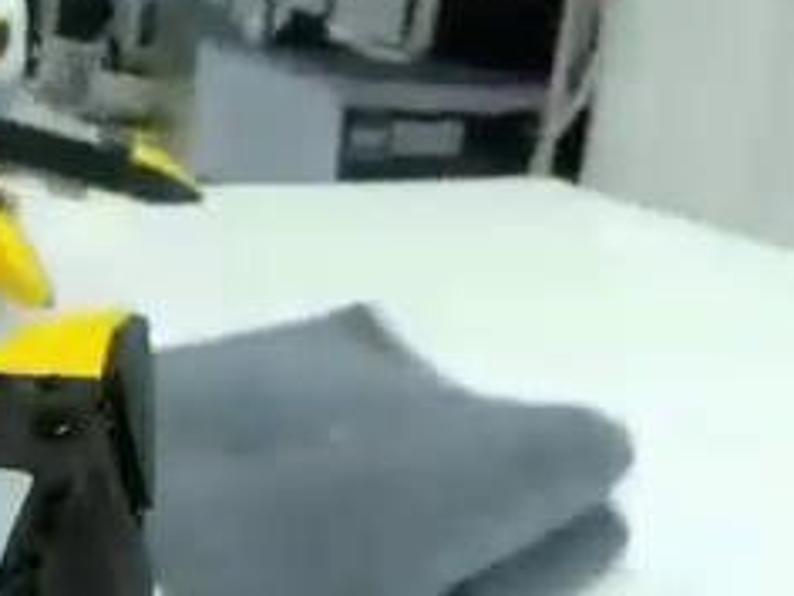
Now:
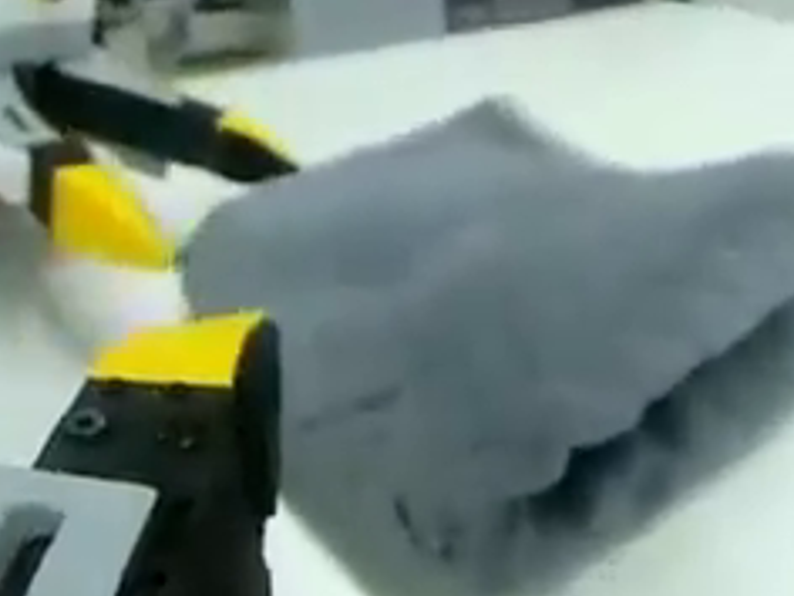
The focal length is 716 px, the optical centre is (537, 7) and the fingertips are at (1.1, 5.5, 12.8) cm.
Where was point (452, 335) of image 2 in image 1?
[312, 515]
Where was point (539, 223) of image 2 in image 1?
[383, 429]
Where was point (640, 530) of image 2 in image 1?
out of view
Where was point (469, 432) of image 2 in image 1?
[319, 587]
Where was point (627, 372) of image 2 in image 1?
[439, 557]
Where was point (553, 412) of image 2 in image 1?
[379, 578]
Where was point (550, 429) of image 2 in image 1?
[376, 589]
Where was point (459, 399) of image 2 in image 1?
[313, 563]
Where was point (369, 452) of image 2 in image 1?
[244, 585]
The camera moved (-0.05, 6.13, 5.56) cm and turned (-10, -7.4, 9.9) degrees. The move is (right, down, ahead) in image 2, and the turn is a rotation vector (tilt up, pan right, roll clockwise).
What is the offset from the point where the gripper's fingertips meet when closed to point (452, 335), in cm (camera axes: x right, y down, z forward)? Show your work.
In image 1: (312, 515)
Lens distortion: too large to triangulate
Depth by eye ≈ 16.4 cm
Right of the camera ≈ -2.1 cm
Down from the camera ≈ 8.2 cm
From the fingertips = (right, down, depth) - fingertips = (-2.1, 8.2, 16.4) - (1.1, 5.5, 12.8) = (-3.2, 2.7, 3.6) cm
Between the fingers? no
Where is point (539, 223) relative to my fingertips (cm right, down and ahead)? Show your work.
In image 1: (383, 429)
Lens distortion: too large to triangulate
Depth by eye ≈ 21.4 cm
Right of the camera ≈ 0.1 cm
Down from the camera ≈ 6.7 cm
From the fingertips = (right, down, depth) - fingertips = (0.1, 6.7, 21.4) - (1.1, 5.5, 12.8) = (-1.0, 1.2, 8.6) cm
Between the fingers? no
